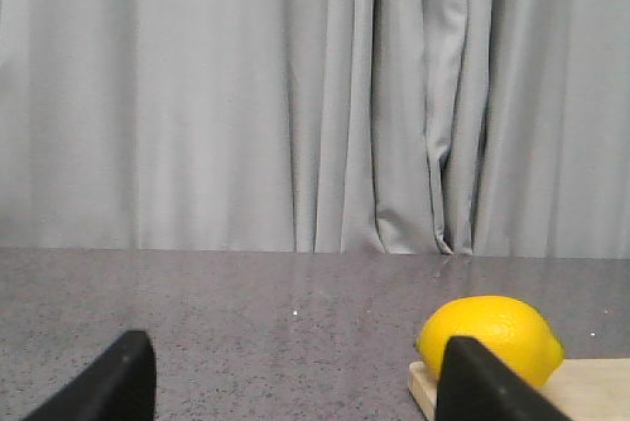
Which side of the image is free of the yellow lemon, left or right?
Options: left | right
Answer:
left
Would tapping the yellow lemon from the left move it closer to the middle of the image?
Options: no | yes
Answer:
no
